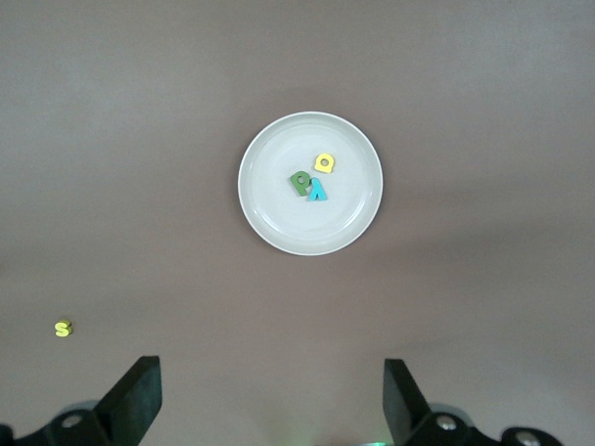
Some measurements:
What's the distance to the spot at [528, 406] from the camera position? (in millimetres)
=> 641
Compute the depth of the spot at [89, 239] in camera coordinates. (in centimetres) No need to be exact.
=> 56
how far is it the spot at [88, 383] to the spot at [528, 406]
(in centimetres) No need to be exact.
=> 75
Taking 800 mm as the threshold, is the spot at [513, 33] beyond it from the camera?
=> No
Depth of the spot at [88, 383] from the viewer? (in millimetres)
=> 620
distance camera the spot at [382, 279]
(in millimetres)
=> 580
